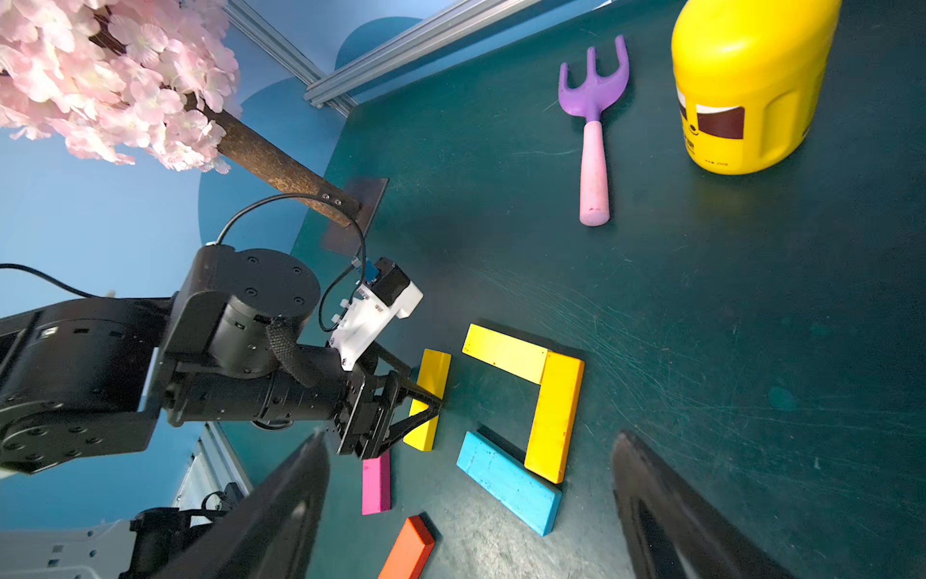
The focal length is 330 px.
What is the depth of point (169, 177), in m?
0.634
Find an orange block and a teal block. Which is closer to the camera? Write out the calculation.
Orange block: pixel (413, 547), depth ~ 29.6 cm
Teal block: pixel (528, 495), depth ~ 25.2 cm
Comparison: 25.2 < 29.6
Closer to the camera: teal block
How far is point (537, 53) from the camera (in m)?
0.455
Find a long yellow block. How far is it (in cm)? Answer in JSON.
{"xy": [512, 354], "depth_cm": 30.4}
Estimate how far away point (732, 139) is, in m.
0.218
